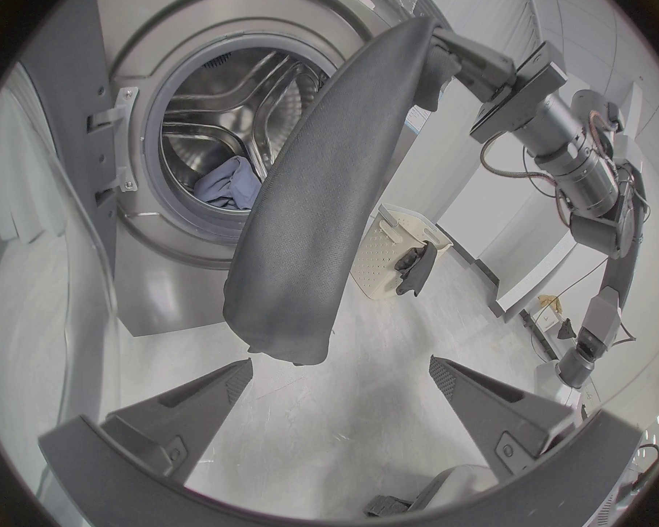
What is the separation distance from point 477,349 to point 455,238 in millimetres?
1655

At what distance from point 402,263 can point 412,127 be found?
44.1 cm

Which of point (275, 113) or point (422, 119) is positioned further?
point (275, 113)

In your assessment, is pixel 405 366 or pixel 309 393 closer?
pixel 309 393

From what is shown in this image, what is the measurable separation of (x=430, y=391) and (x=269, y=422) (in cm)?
57.6

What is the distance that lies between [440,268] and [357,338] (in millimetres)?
1178

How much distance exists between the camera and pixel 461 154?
4.581 ft

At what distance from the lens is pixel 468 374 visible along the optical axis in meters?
0.062

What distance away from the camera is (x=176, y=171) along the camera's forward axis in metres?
0.398

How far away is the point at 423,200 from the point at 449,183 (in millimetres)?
385

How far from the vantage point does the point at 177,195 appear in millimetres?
233

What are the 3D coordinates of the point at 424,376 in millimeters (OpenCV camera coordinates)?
(368, 440, 615)

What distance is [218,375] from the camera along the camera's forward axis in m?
0.069

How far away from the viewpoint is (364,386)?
510mm

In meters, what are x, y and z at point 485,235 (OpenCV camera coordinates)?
(1.841, -0.345, 1.817)

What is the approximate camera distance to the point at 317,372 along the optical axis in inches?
19.48

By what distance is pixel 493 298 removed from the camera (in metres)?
1.455

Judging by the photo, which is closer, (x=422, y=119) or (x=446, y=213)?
(x=422, y=119)

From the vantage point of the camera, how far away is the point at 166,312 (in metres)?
0.339

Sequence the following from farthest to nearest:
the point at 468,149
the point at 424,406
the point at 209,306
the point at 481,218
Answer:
1. the point at 481,218
2. the point at 468,149
3. the point at 424,406
4. the point at 209,306

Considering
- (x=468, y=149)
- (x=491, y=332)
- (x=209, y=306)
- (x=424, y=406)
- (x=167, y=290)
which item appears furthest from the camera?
(x=468, y=149)

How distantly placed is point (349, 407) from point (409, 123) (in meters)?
0.704

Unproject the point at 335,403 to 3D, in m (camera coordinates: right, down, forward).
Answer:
(0.013, 0.384, 0.444)
